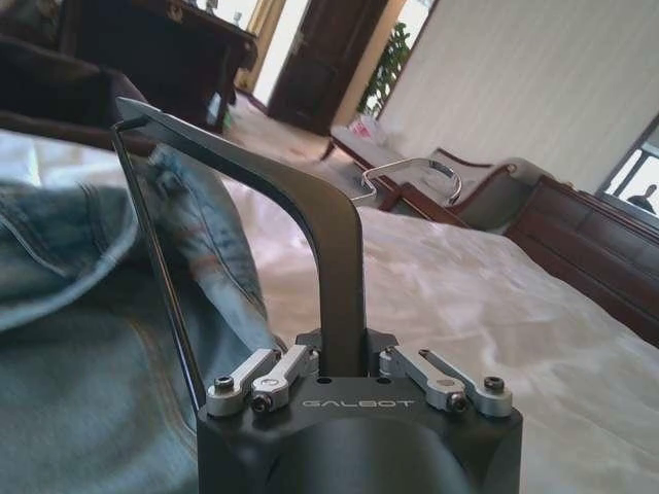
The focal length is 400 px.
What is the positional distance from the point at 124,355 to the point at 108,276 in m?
0.102

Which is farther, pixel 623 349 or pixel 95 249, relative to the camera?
pixel 623 349

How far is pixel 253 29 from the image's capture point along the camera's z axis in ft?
14.773

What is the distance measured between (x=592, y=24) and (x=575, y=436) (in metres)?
3.566

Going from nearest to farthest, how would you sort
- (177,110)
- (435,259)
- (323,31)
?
1. (435,259)
2. (177,110)
3. (323,31)

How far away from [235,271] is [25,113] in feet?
2.563

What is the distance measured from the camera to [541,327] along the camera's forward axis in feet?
2.728

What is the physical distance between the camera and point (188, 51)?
2.988m

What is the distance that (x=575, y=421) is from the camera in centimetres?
55.7

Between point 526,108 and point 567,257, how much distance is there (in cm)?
141.6

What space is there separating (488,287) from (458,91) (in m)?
3.419

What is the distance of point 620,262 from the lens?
94.64 inches

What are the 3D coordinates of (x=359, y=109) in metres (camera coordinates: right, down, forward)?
(0.482, -1.910, 5.476)

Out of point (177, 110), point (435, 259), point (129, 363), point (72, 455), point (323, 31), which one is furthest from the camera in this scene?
point (323, 31)

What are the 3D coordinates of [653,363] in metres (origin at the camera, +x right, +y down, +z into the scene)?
(0.819, 0.284, 0.993)

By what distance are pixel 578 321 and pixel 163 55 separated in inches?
121.95

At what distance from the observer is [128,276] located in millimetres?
419

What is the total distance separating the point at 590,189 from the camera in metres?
2.952

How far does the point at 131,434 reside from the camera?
0.954 ft

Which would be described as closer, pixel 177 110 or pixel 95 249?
pixel 95 249

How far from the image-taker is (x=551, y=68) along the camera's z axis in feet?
10.468

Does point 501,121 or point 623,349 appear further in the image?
point 501,121

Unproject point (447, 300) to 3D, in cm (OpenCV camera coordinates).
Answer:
(22.6, 9.3, 74.2)
